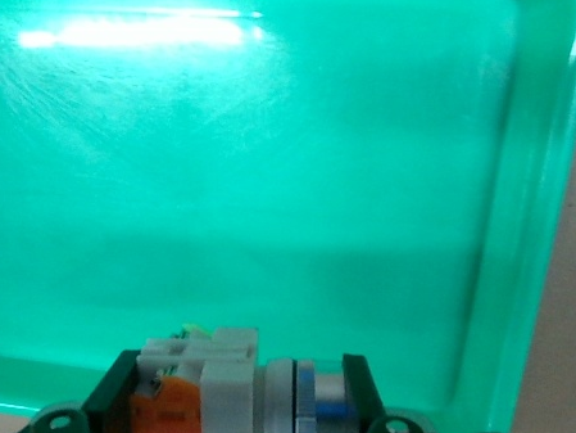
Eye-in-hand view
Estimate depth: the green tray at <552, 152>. 204 mm.
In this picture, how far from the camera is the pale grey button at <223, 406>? 134 mm.
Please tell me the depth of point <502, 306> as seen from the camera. 233 mm.
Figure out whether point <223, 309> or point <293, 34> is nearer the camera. Point <293, 34>.
